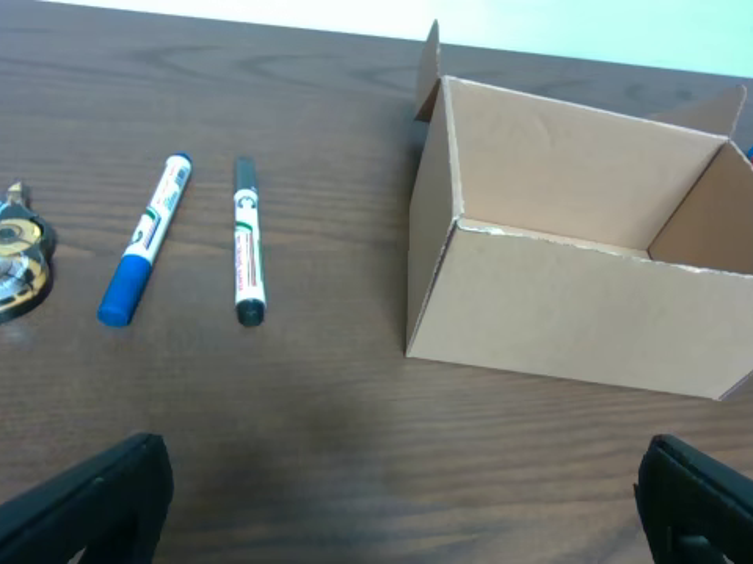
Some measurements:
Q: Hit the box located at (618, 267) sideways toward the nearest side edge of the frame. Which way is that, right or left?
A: right
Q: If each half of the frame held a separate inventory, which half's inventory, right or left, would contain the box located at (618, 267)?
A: right
